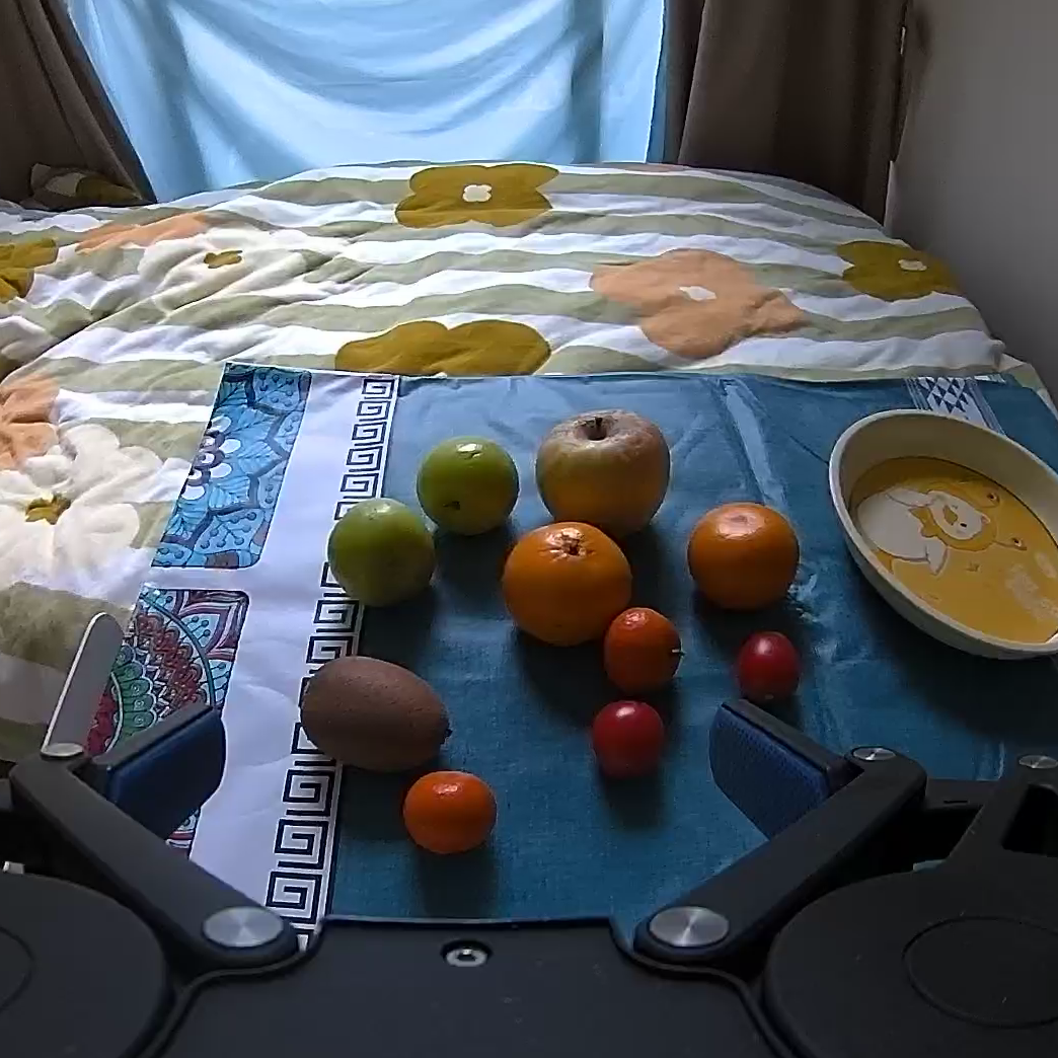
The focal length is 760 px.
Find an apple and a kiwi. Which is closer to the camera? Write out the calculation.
Apple: pixel (602, 472), depth: about 38.5 cm
Kiwi: pixel (376, 713), depth: about 31.2 cm
Depths: 31.2 < 38.5
Closer to the camera: kiwi
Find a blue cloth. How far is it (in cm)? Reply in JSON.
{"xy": [561, 850], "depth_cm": 29.8}
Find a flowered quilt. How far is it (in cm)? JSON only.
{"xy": [379, 273], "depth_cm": 108.5}
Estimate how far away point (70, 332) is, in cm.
101.7
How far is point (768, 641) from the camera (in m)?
0.338
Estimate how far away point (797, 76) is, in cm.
128.9
